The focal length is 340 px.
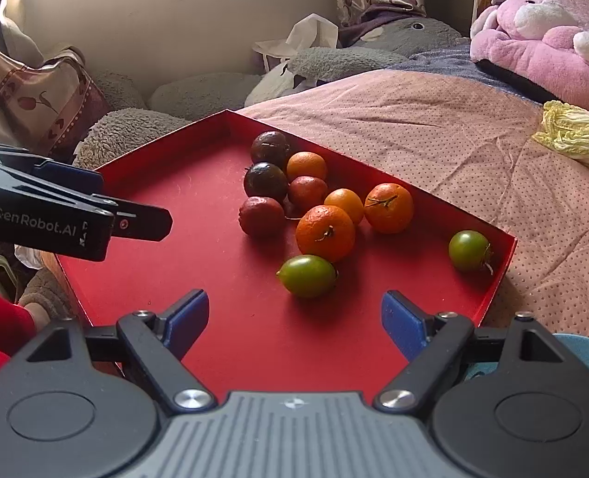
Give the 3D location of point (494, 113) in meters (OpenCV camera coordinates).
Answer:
(0.283, -0.173, 0.408)

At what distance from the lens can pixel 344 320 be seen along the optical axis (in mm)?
217

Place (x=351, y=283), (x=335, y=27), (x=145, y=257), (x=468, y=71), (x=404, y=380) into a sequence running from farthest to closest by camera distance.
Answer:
(x=335, y=27) → (x=468, y=71) → (x=145, y=257) → (x=351, y=283) → (x=404, y=380)

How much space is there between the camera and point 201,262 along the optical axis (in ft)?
0.84

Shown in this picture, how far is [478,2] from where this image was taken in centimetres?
98.5

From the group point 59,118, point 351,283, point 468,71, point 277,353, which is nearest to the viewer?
point 277,353

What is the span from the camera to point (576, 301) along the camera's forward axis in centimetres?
19.6

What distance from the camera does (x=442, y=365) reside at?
0.07m

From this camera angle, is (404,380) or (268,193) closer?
(404,380)

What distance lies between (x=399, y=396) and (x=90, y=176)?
245mm

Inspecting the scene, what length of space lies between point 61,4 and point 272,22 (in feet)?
2.75

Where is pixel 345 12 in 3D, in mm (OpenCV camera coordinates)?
(233, -1017, 1310)

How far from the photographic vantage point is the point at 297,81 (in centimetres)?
86.7

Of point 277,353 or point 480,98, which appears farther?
point 480,98

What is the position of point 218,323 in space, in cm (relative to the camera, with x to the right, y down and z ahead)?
(-4.9, 5.6, 21.8)

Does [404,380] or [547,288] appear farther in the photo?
[547,288]

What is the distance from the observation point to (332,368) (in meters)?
0.19

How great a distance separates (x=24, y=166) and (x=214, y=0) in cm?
121.0

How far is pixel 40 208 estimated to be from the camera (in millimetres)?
99

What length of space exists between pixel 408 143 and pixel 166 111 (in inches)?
33.04

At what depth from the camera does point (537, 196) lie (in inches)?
11.14

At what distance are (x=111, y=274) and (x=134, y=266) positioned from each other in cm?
2.1

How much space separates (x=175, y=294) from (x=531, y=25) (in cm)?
67.1
